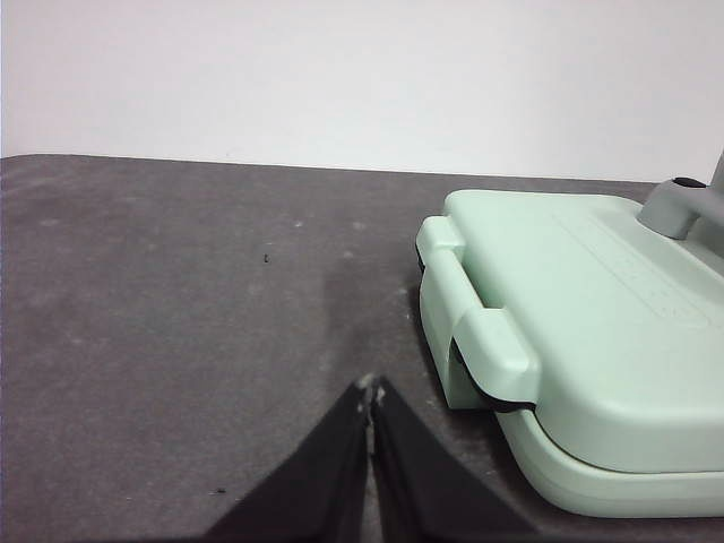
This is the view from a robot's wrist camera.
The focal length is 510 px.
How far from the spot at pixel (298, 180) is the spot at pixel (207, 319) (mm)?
Around 327 mm, point to point.
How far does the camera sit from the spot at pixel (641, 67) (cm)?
Looks like 70 cm.
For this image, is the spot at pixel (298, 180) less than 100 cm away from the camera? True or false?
True
